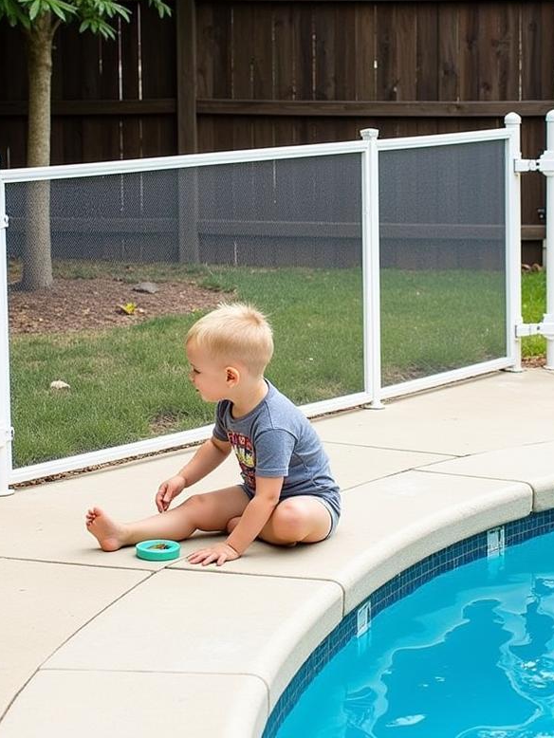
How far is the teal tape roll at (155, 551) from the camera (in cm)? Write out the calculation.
Edge pixels: (135, 550), (181, 550)
Actual size ≈ 15.1 cm
Apparent size = 181 - 135 = 46 px
Focal length ≈ 1440 px
Distance from the camera = focal length * actual size / apparent size = 1440 * 15.1 / 46 = 472.7 cm
